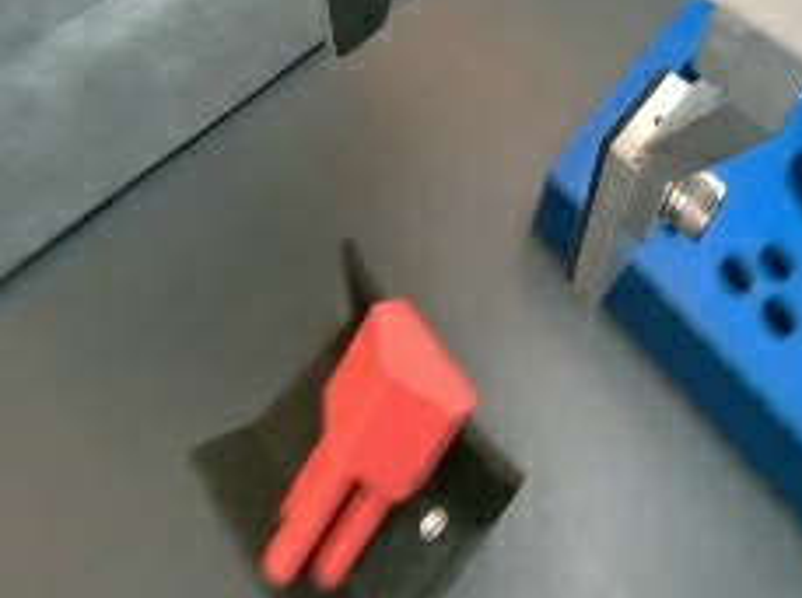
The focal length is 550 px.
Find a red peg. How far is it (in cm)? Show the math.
Pixel: (397, 396)
Edge pixels: (323, 432), (413, 492)
Size in the image = √((413 - 323)² + (492 - 432)²) = 108 px
Real size ≈ 4.4 cm
Depth = focal length × real size / size in the image = 550 × 4.4 / 108 = 22.4 cm
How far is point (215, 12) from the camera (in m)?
0.37
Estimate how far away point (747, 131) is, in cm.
9.0
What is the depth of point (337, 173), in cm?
37.4
